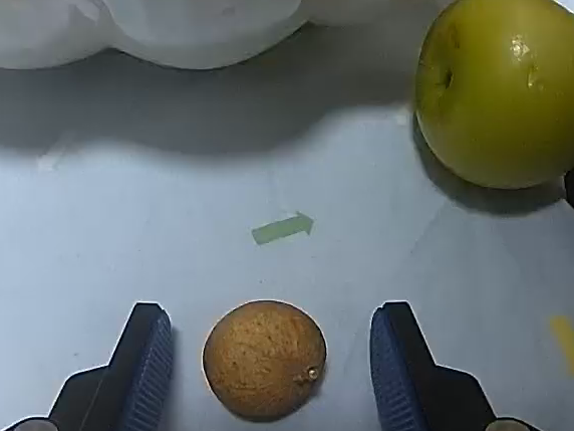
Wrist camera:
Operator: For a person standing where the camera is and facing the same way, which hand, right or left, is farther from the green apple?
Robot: Left.
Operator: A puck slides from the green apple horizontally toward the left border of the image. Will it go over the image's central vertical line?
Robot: Yes.
